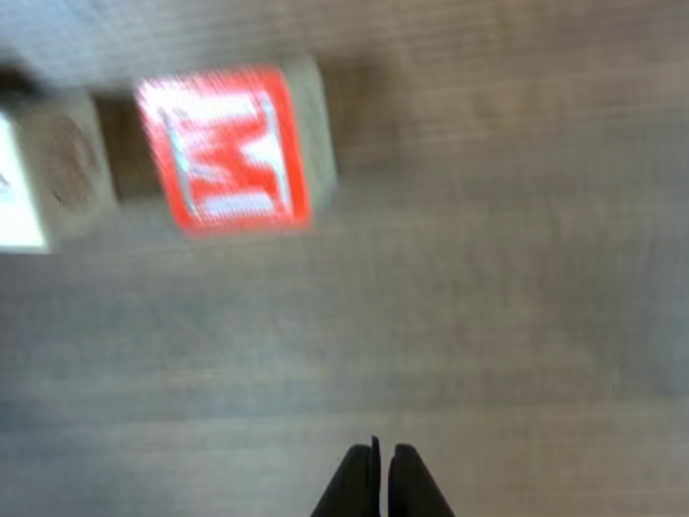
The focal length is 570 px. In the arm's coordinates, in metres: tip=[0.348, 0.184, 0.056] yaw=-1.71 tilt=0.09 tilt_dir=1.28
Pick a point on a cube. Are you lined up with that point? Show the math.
Cube: at (7, 167)
Spot straight below the gripper: (404, 295)
Offset right in the image ≈ -0.081 m
Offset up in the image ≈ 0.041 m
Image right, in the arm's axes = (cos(yaw), sin(yaw)) = (cos(-1.71), sin(-1.71)) = (-0.139, -0.990)
Image up, in the arm's axes = (-sin(yaw), cos(yaw)) = (0.990, -0.139)
Move = offset right * image right + offset up * image up = -0.081 * (-0.139, -0.990) + 0.041 * (0.990, -0.139) = (0.052, 0.074) m
Goal = tip + move = (0.348, 0.184) + (0.052, 0.074) = (0.400, 0.258) m
Distance to move = sqrt(0.052^2 + 0.074^2) = 0.090 m
Lined up (within 0.02 m)? 0.090 >= 0.02, so no
